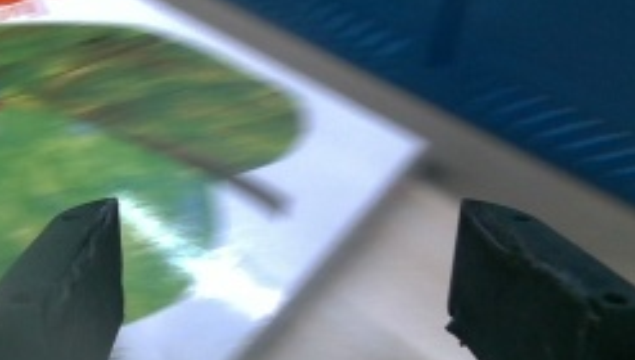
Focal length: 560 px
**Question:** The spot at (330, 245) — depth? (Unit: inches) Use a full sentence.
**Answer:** The spot at (330, 245) appears at a camera distance of 5.2 in.

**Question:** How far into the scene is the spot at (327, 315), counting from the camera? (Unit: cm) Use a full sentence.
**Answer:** In this image, the depth of the spot at (327, 315) is roughly 13.4 cm.

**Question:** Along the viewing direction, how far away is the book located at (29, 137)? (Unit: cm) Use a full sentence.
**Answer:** The book located at (29, 137) sits 14.7 cm from the camera.

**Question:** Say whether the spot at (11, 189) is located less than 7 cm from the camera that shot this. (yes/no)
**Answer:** no

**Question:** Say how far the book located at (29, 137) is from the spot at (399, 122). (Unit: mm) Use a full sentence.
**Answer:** The straight-line distance between the book located at (29, 137) and the spot at (399, 122) is 106 mm.

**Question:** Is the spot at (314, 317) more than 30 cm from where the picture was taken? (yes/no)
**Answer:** no

